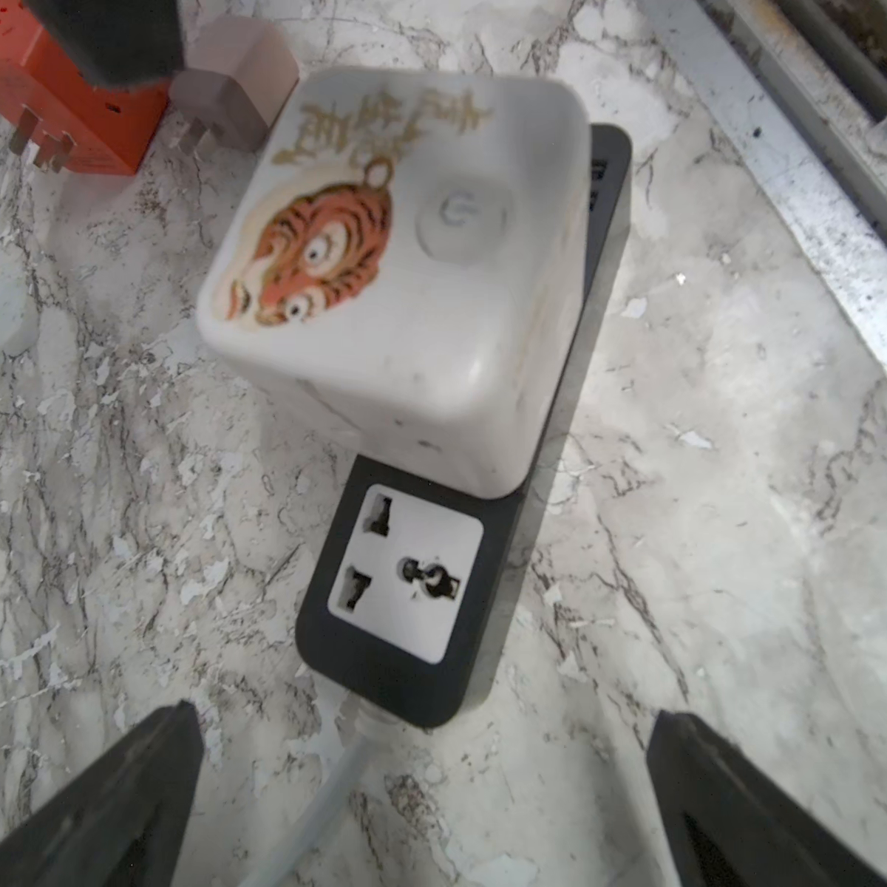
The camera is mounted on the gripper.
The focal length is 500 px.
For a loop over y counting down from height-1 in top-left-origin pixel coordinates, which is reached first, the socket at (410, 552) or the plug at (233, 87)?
The socket.

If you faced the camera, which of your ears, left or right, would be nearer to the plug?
Right.

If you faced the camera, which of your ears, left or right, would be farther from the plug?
Left.

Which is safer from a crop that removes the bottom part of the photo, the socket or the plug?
The plug.

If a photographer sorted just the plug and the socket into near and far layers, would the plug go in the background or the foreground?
The background.

